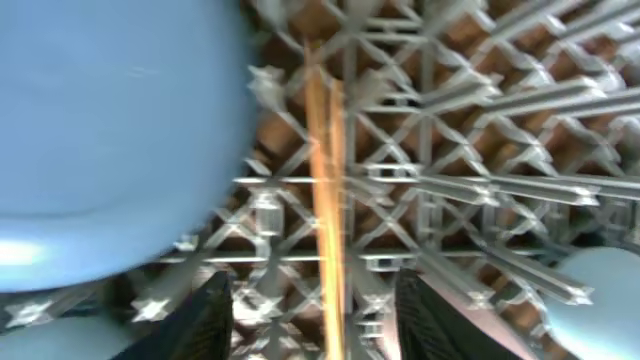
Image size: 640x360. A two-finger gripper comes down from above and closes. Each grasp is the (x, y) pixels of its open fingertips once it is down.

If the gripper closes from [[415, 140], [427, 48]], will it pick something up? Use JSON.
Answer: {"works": false, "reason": "misses"}

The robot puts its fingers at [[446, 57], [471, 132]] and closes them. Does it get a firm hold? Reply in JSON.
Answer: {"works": true}

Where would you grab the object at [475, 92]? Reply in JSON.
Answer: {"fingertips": [[444, 143], [468, 49]]}

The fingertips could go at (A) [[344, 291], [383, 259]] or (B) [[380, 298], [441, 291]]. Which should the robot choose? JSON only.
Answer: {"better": "A", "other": "finger_hits_object"}

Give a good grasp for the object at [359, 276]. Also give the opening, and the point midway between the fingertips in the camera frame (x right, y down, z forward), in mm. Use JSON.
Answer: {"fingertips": [[318, 267], [403, 298]], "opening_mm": 53, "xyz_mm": [26, 60, 186]}

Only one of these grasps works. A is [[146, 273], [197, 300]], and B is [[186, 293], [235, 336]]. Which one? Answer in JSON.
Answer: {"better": "A", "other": "finger_hits_object"}

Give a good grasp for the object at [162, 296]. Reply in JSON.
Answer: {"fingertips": [[145, 264], [195, 308]]}

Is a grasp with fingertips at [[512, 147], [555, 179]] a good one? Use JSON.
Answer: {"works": false, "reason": "misses"}

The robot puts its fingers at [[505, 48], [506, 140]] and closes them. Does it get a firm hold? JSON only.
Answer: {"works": false, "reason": "misses"}

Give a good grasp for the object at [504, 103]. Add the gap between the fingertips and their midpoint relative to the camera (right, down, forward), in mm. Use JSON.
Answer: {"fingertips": [[547, 141], [551, 49]], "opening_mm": 51, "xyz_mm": [130, -46, 180]}

